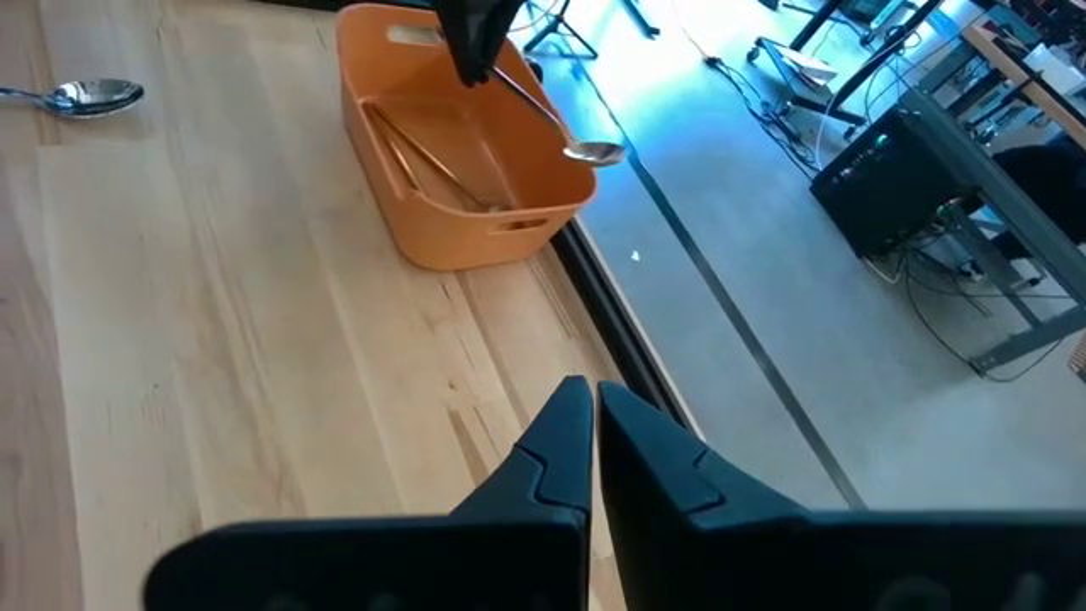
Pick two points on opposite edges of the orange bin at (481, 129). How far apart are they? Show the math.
True size: about 20.8 cm
Edges: (340, 59), (539, 247)
Apparent size = sqrt((539 - 340)^2 + (247 - 59)^2) = 274 px
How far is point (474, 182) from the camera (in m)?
0.460
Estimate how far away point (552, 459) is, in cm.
7.0
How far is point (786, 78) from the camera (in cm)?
314.0
